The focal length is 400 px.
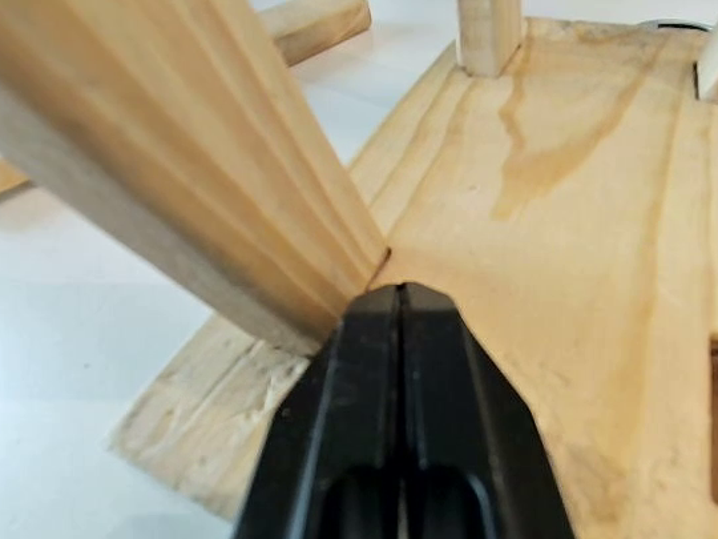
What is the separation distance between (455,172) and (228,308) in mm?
84

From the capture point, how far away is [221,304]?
8.1 cm

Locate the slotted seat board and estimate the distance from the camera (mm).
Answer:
(593, 249), 102 mm

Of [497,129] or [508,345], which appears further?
[497,129]

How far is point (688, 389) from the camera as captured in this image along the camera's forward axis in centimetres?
7.7

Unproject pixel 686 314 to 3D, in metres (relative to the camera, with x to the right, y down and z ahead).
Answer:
(0.074, 0.010, 0.087)

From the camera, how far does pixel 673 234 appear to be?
102 mm

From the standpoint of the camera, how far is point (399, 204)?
0.124 m

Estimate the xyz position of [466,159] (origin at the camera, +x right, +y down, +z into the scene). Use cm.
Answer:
(3.6, -3.7, 13.3)

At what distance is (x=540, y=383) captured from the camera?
0.270 ft

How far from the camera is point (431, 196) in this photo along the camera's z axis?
124mm

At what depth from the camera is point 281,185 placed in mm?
74

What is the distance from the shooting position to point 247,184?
0.069m

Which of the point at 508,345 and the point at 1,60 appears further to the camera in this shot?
the point at 508,345

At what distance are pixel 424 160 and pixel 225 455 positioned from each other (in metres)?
0.104

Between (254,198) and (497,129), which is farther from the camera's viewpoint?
(497,129)

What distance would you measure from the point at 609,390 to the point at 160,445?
0.092 metres

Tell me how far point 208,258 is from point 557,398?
0.073 metres
